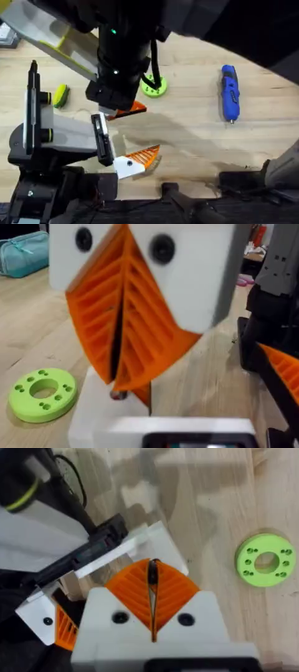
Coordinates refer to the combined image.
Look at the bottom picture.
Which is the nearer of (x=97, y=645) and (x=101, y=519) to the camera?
(x=97, y=645)

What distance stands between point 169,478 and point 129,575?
23.6 centimetres

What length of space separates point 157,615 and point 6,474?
96 mm

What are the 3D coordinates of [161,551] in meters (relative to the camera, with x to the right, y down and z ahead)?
(0.011, -0.008, 0.208)

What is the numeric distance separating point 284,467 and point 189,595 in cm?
29.9

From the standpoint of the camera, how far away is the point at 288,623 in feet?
1.380

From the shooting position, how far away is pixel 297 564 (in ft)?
1.247

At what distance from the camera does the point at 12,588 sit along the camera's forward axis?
4.433 feet

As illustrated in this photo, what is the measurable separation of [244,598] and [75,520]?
0.336m

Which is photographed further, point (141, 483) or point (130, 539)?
point (141, 483)

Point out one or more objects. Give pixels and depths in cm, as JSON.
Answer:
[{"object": "small dark screw", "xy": [153, 574], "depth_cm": 16.4}]

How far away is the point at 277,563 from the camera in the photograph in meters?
0.366

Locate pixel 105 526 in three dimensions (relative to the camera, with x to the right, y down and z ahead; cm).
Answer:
(-3.8, -3.0, 19.7)

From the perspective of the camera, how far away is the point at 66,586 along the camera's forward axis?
0.432 meters

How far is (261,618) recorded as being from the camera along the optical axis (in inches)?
16.58

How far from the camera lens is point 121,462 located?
344 millimetres

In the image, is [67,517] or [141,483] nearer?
[67,517]

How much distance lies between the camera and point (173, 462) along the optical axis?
33.8cm
